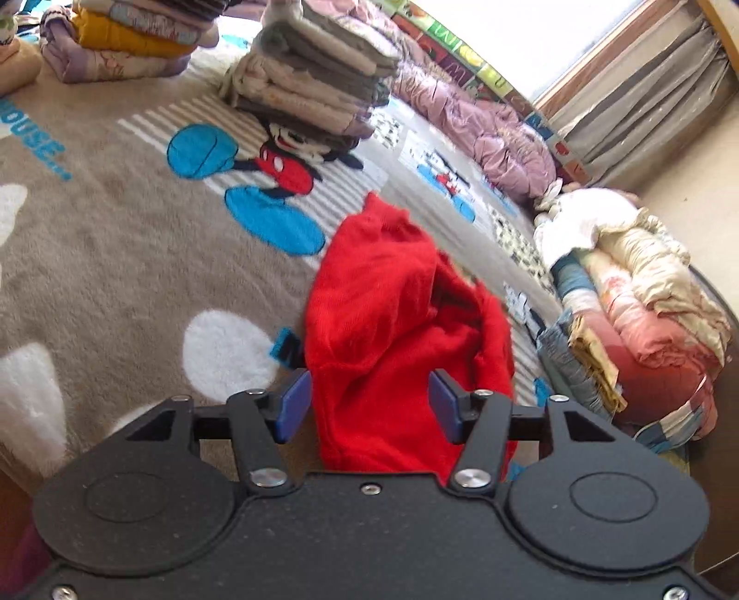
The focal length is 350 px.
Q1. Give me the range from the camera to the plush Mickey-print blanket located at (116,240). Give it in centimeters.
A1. Approx. 20.2 centimeters.

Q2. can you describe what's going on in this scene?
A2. a black gripper is facing a rumpled red piece of fabric on a bed with a grey-brown cartoon-print cover. folded clothes are stacked towards the back, with a pile of bedding or clothes on the right. there's a bright window with a grey curtain in the upper right.

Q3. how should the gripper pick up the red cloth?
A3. pinch a raised fold and lift gently

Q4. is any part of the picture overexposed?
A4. yeah, the window at the top

